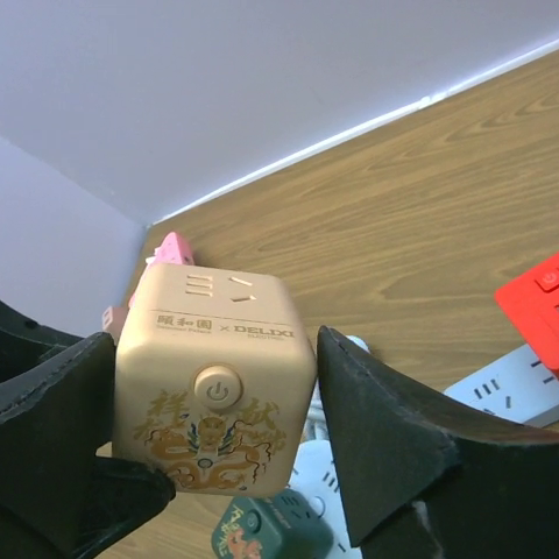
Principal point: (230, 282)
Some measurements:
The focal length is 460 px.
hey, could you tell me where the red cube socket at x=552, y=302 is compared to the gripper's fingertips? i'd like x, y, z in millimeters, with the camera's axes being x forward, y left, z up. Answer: (98, -180, 9)
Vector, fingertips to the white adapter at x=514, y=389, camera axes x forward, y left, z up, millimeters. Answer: (146, -189, -50)
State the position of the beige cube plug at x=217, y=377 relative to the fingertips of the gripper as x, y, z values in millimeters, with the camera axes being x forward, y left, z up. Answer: (-29, -2, -6)
